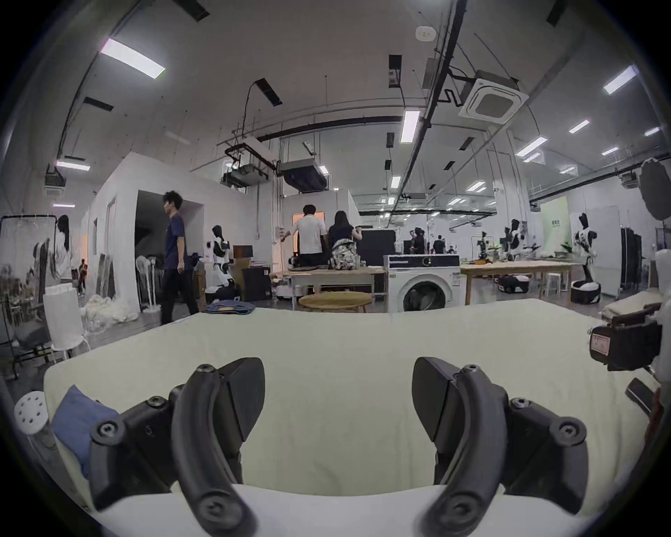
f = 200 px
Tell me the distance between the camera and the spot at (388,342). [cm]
62.9 centimetres.
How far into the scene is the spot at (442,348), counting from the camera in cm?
53.9 centimetres.
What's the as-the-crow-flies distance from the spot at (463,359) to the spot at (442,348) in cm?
9.0 centimetres.
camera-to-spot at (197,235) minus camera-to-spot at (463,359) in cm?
382.2 centimetres.
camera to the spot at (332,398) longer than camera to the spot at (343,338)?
No.
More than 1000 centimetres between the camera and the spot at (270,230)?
No.
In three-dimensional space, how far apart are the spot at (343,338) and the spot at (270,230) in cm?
606.6 centimetres.
